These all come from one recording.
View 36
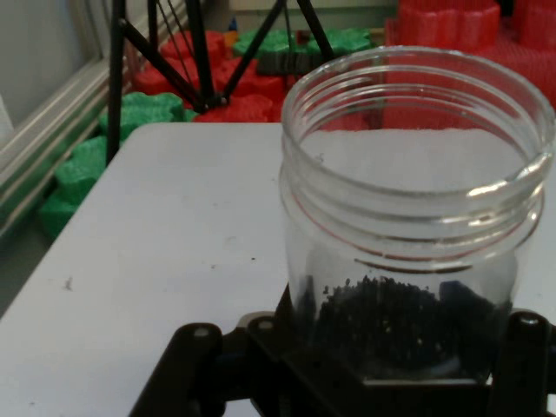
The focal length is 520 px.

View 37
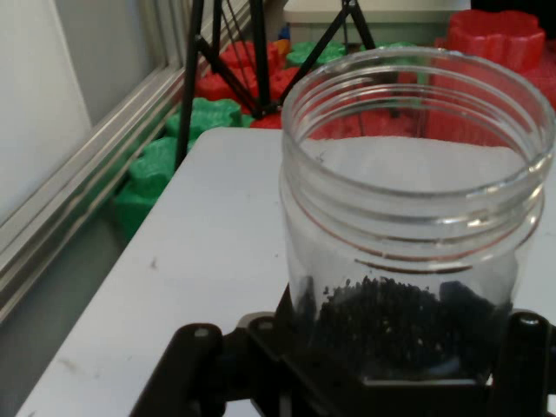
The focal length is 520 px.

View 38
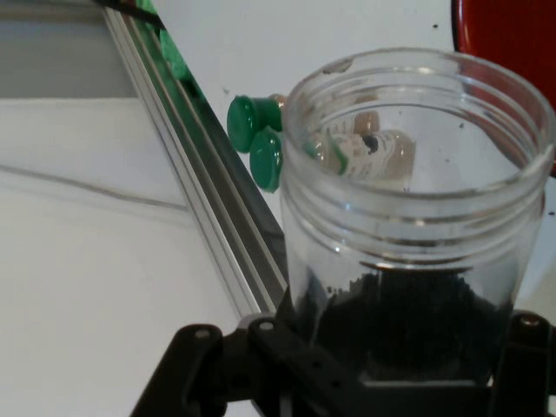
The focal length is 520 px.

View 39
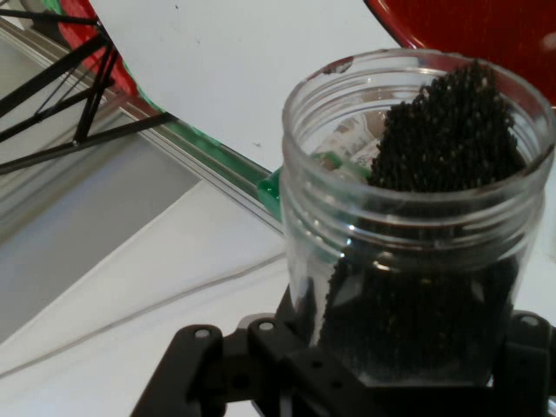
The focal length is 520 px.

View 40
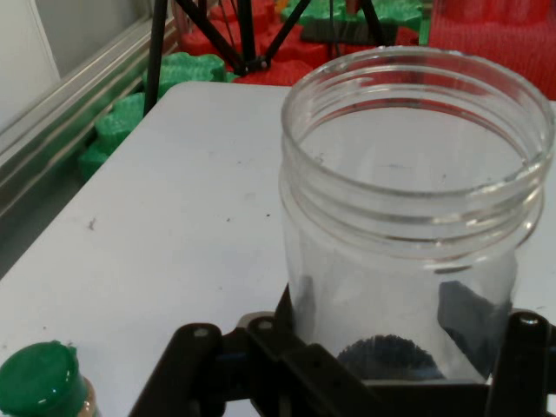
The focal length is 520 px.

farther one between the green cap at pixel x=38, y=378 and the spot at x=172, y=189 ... The spot at x=172, y=189.
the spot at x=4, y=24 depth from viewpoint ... 26.7 inches.
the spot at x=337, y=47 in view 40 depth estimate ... 36.3 inches.
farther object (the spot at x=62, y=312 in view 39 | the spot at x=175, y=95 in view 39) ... The spot at x=62, y=312 in view 39.
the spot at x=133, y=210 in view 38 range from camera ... 29.8 inches.
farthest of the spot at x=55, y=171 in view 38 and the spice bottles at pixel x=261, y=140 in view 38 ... The spot at x=55, y=171 in view 38.
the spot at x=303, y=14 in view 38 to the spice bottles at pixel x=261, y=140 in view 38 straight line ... 7.0 inches.
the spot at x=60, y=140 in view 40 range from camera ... 27.6 inches.
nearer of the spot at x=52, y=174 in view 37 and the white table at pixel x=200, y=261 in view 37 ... The white table at pixel x=200, y=261 in view 37.
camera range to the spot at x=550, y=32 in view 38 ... 9.4 inches.
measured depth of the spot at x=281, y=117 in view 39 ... 19.3 inches.
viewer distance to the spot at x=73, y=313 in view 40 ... 15.8 inches.
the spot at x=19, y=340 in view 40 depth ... 15.2 inches.
